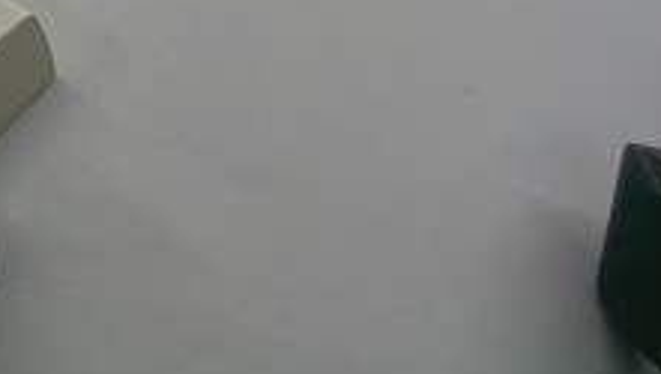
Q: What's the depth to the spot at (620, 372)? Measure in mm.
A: 101 mm
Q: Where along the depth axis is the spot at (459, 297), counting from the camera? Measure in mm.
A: 102 mm
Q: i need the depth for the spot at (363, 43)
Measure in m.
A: 0.117 m
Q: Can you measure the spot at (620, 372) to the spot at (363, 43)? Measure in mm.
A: 64 mm
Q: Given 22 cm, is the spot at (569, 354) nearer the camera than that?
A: Yes
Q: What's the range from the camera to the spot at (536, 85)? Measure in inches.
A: 4.6 in
